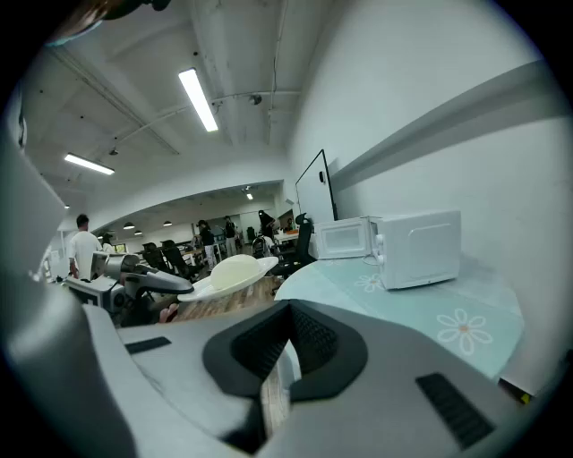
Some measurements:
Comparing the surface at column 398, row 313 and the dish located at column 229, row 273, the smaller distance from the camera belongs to the dish located at column 229, row 273.
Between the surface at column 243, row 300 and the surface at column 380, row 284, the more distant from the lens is the surface at column 243, row 300.
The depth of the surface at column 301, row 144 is 82.4 inches.
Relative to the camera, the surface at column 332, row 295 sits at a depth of 18.9 inches.
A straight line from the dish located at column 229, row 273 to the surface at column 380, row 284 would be 21.6 inches long.
